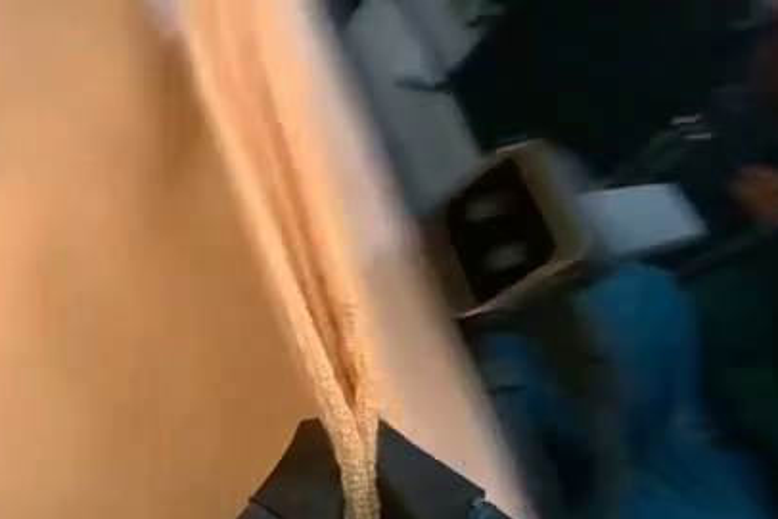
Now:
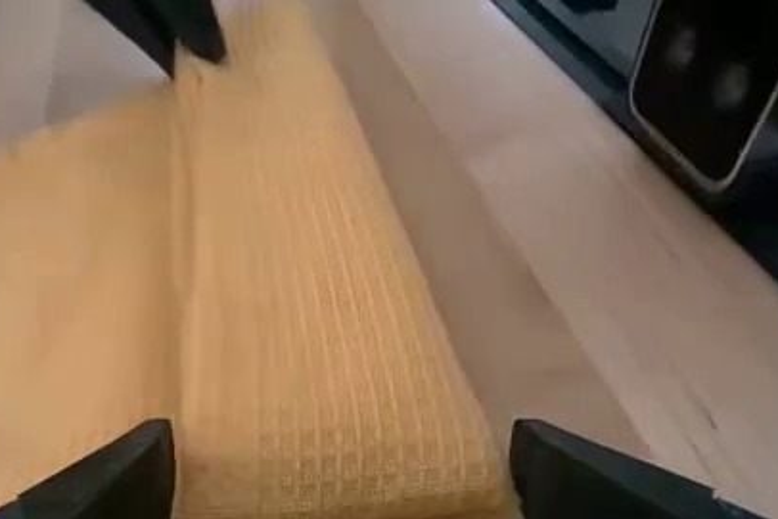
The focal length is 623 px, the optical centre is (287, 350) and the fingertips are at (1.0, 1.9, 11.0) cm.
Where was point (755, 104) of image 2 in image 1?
[512, 276]
